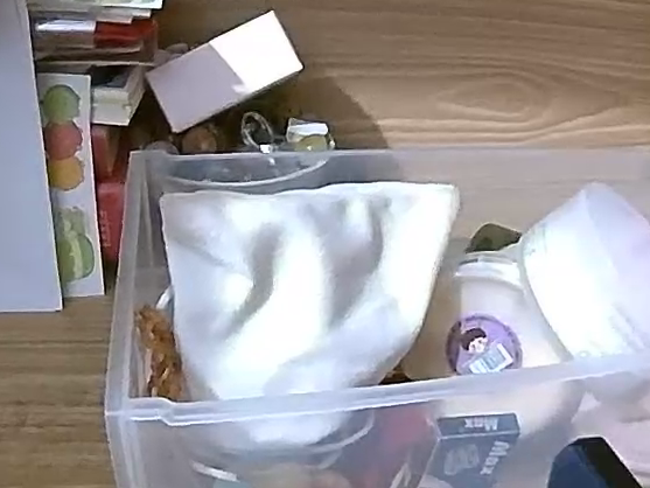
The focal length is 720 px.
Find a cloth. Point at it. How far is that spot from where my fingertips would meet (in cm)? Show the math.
Where the fingertips would meet: at (268, 433), depth ≈ 13.1 cm
Cloth: at (306, 286), depth ≈ 20.1 cm
Ahead = object depth - fingertip depth = 20.1 - 13.1 = 7.0 cm
Right of the fingertips ≈ 1.1 cm
Down from the fingertips ≈ -2.4 cm
Distance = sqrt(ahead^2 + right^2 + down^2) = sqrt(7.0^2 + 1.1^2 + (-2.4)^2) = 7.5 cm
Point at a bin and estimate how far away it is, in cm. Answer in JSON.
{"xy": [504, 485], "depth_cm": 20.3}
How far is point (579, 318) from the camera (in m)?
0.197
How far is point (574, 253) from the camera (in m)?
0.206
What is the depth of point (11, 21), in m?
0.263
